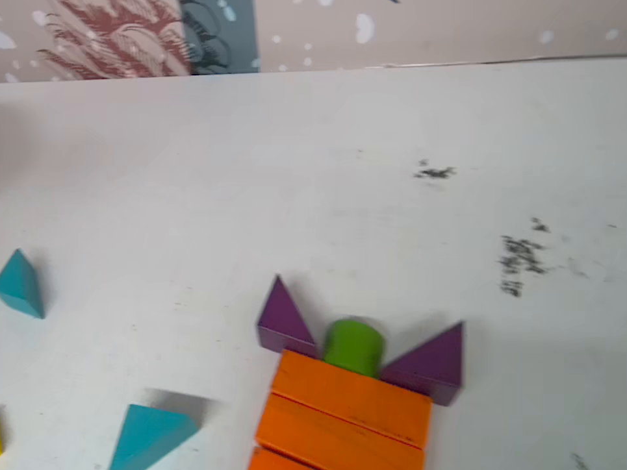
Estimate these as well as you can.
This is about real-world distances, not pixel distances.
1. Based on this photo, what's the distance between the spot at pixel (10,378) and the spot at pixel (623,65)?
Roughly 22.6 in.
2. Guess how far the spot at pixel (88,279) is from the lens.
Roughly 13.3 in.
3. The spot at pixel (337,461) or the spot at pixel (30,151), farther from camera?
The spot at pixel (30,151).
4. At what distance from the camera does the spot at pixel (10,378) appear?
Roughly 11.1 in.
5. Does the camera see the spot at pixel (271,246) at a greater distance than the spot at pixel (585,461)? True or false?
True.
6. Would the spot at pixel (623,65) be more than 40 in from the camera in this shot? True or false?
False.
